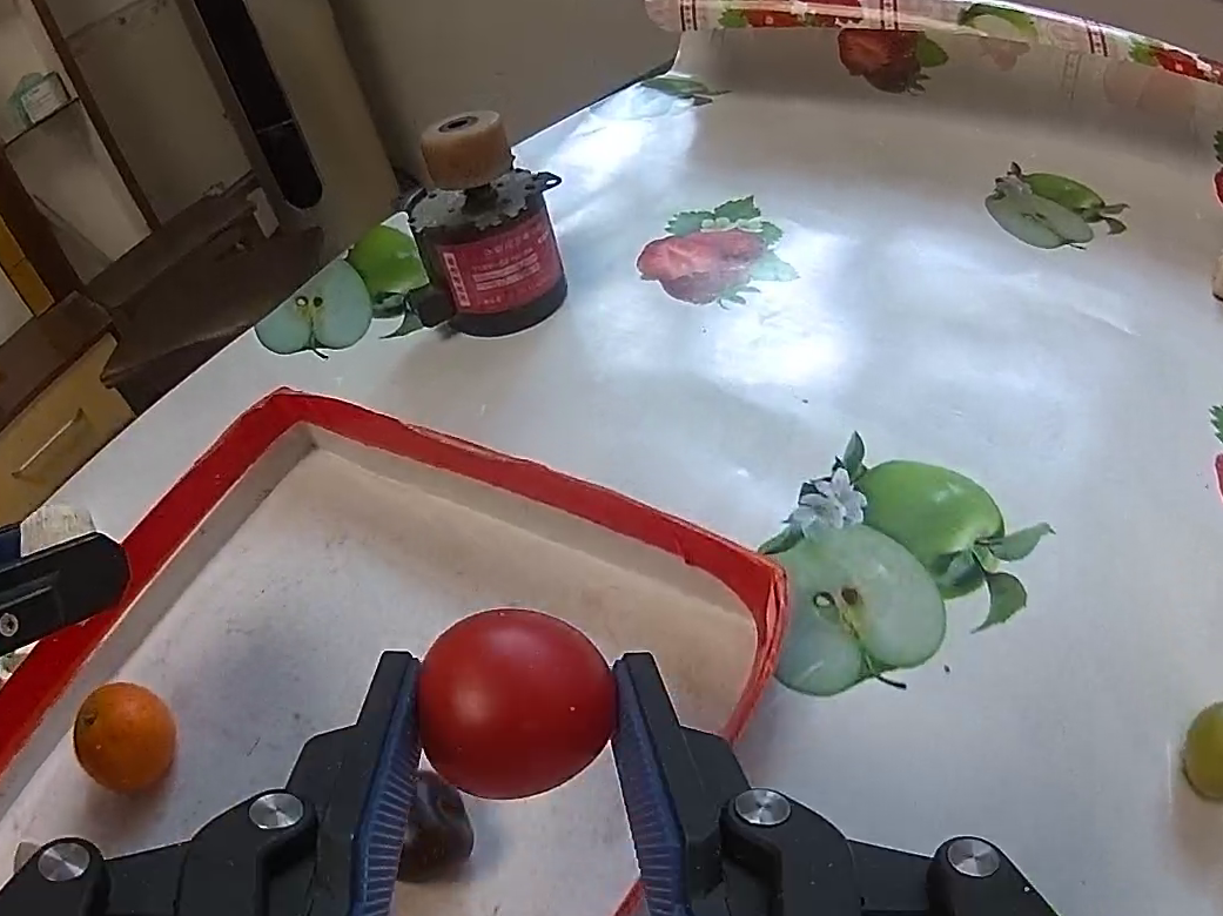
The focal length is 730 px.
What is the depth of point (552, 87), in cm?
148.8
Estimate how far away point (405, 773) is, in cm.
9.6
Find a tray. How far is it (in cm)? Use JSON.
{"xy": [326, 533], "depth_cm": 24.9}
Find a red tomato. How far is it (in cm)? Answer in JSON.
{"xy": [515, 698], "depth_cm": 10.3}
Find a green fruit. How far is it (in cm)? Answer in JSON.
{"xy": [867, 608], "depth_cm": 18.1}
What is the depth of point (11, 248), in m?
1.49
